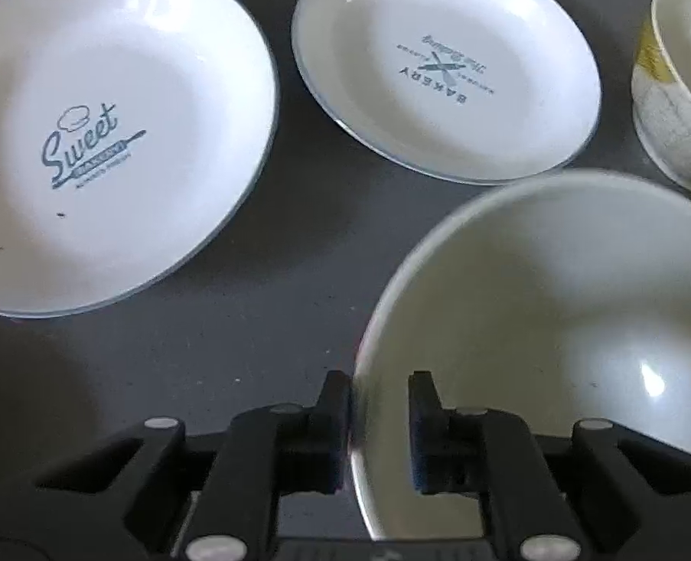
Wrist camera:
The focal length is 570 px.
Is it the spot at (169, 404) or the spot at (663, 340) that's farther from the camera? Reply in plain English. Between the spot at (169, 404) and the spot at (663, 340), the one lying at greater depth is the spot at (169, 404).
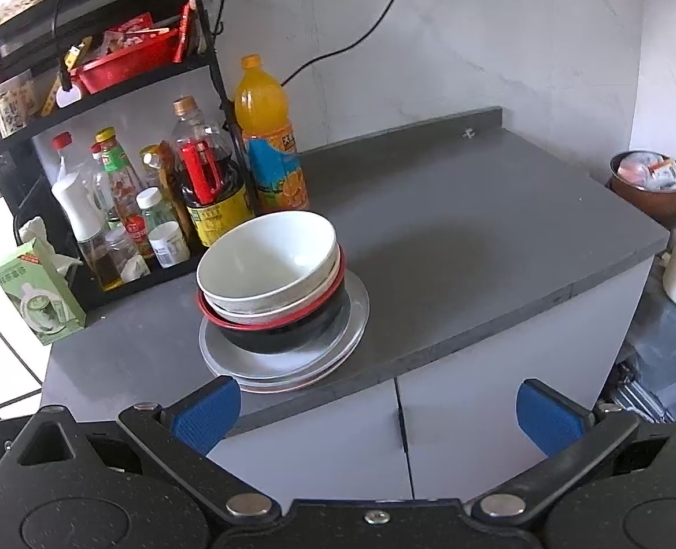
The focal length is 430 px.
Is it the spot at (122, 118) or the spot at (361, 106) that's farther from the camera? Reply in plain English. Between the spot at (122, 118) and the spot at (361, 106), the one lying at greater depth is the spot at (361, 106).
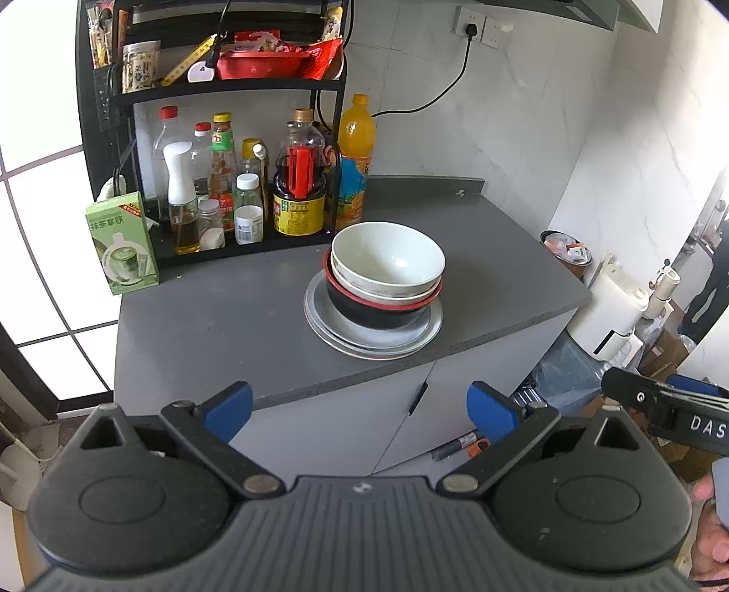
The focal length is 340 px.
Is it the spot at (453, 521) or the spot at (109, 149) that's farther from the camera? Reply in plain English. Between the spot at (453, 521) and the spot at (109, 149), the one lying at greater depth is the spot at (109, 149).
